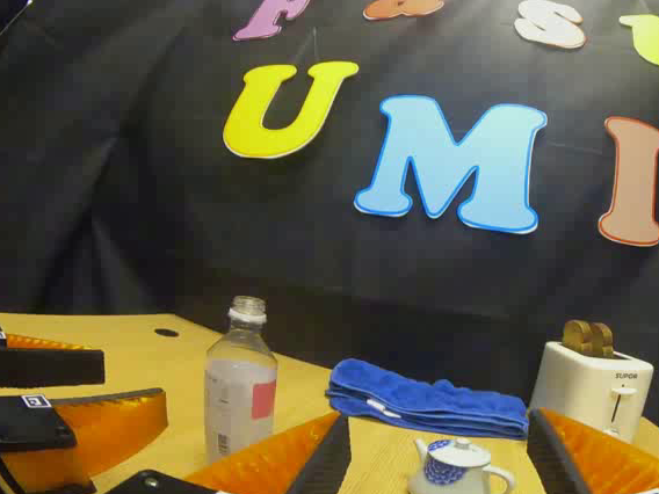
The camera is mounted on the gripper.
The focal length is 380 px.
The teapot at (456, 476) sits 0.244 meters from the camera.
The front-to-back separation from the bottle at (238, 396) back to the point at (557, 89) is 0.393 meters.
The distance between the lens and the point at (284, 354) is 0.757 meters.
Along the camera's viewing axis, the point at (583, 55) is 0.636 meters out.
